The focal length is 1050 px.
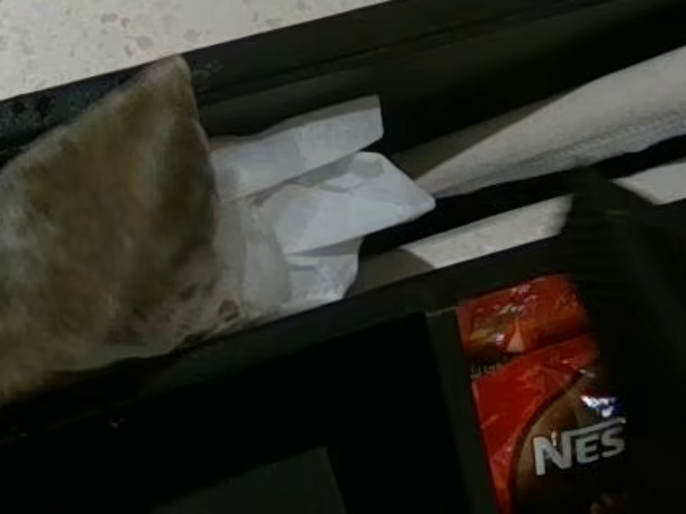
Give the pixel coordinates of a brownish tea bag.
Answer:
(72,250)

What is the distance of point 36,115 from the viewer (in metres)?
0.124

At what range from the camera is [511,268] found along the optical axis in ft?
0.500

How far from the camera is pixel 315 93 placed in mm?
143

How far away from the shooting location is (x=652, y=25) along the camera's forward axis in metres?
0.166

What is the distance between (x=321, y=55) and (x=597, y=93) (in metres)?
0.054

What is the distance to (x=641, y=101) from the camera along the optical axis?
0.171m

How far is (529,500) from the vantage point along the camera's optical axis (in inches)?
7.31

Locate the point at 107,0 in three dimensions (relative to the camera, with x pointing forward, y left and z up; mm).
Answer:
(225, 52, 56)

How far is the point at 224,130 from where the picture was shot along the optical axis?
14.2cm

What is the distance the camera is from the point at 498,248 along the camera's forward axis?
156mm

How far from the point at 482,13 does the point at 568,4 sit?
0.042ft

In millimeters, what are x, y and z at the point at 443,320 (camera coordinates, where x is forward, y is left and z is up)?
(146, -13, -9)
